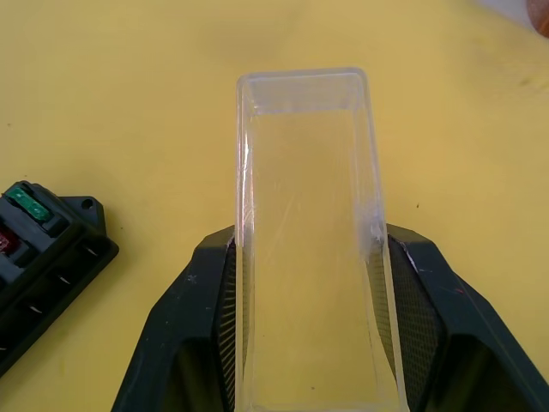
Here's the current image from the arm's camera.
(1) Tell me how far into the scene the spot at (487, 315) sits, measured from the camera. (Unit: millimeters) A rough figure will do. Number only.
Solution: 61
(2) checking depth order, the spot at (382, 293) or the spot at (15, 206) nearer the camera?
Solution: spot at (382, 293)
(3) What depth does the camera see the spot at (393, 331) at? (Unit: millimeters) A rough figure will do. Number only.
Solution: 76
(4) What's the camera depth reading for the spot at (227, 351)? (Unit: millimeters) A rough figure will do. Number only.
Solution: 65
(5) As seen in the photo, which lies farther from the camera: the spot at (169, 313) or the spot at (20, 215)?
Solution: spot at (20, 215)
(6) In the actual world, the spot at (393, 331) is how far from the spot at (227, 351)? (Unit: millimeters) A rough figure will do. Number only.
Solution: 38
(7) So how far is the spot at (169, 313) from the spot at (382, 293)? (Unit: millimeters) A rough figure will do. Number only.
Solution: 51
